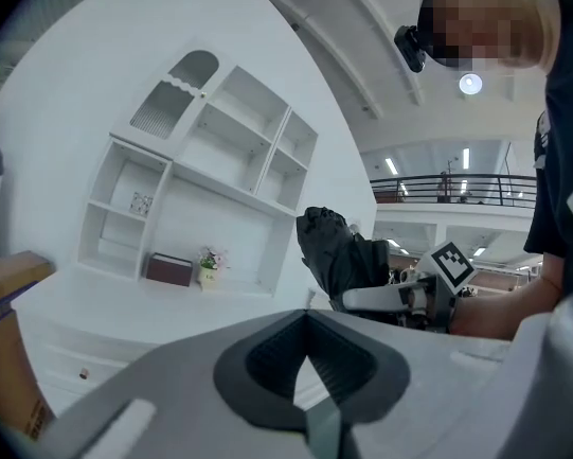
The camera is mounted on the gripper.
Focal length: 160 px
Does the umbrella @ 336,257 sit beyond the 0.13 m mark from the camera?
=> yes
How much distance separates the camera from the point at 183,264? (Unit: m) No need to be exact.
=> 0.68 m
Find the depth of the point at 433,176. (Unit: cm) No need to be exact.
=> 311 cm
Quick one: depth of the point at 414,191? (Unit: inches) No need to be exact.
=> 140 in
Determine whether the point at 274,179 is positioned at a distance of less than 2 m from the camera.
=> yes
